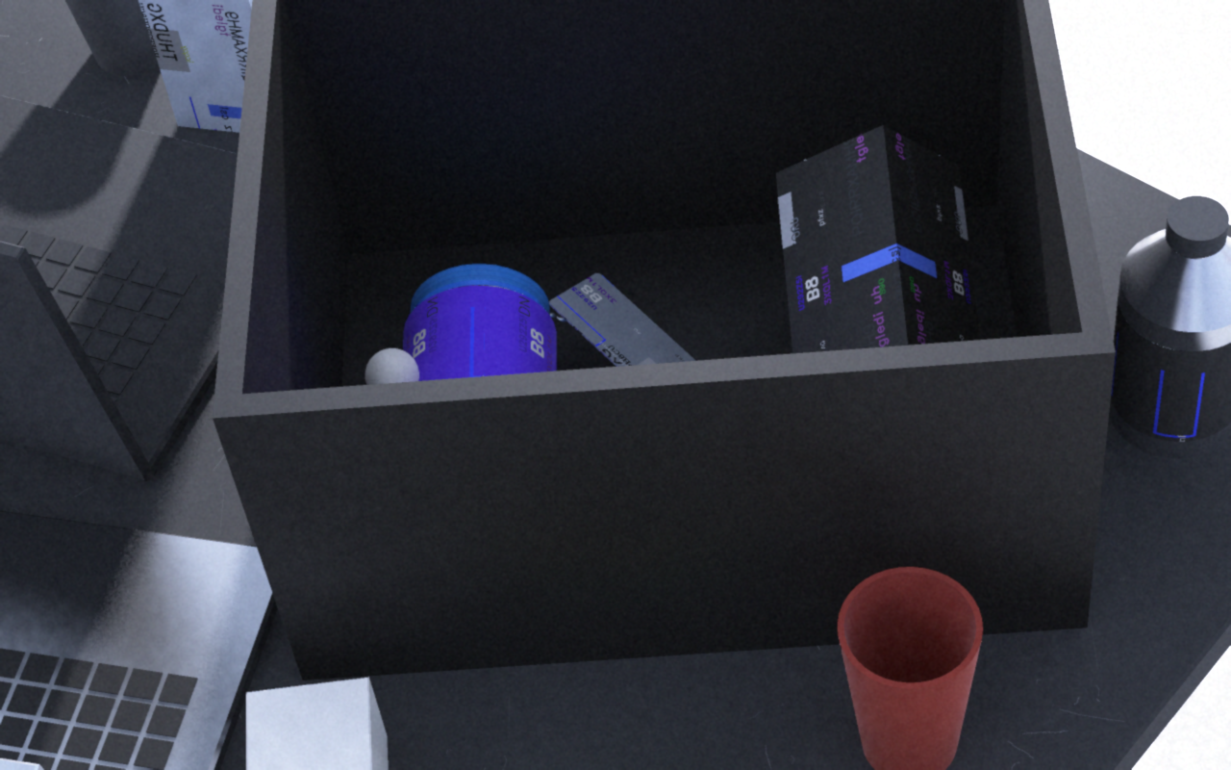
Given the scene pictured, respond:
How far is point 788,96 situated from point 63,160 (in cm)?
45.3

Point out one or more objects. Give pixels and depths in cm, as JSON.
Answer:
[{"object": "bottle", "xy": [1175, 335], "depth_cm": 127.7}, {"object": "cup", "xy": [910, 646], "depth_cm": 124.0}]

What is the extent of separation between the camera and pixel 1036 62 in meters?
1.24

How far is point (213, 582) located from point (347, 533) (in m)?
0.16

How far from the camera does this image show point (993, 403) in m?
1.15

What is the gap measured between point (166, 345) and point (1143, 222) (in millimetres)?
558

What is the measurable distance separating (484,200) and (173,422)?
215 millimetres

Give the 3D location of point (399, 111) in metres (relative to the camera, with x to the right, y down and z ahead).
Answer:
(-0.118, -0.149, 1.402)

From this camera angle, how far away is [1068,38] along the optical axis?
246.0 centimetres

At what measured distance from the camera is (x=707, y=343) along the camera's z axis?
1.43 m

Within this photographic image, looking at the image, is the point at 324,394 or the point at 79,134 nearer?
the point at 324,394

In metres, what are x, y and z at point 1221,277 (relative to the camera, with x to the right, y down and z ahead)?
(0.299, -0.053, 1.267)

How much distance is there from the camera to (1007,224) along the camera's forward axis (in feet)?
4.66

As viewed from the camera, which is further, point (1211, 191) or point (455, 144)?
point (1211, 191)

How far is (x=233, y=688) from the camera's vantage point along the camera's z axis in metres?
1.30

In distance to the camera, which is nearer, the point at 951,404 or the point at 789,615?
the point at 951,404

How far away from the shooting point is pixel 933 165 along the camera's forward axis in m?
1.34

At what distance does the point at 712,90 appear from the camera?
139.5cm
